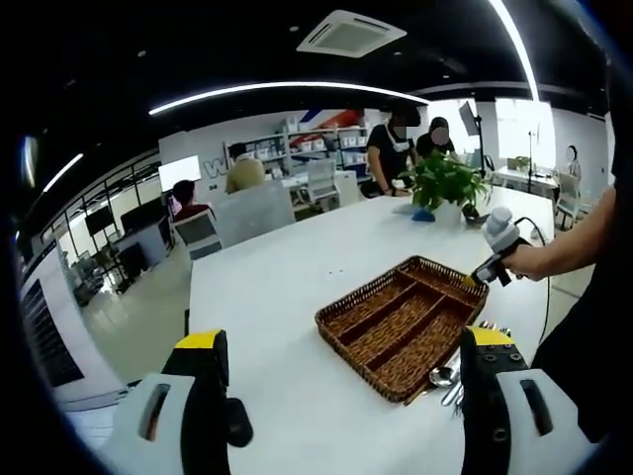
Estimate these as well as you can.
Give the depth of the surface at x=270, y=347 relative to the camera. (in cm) ~40.0 centimetres
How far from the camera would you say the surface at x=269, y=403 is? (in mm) ~276 millimetres
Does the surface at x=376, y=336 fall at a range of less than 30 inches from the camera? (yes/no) Yes
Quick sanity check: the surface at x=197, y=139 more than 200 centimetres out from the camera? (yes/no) Yes
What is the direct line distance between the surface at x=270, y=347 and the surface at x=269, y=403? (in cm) ~13.8 centimetres
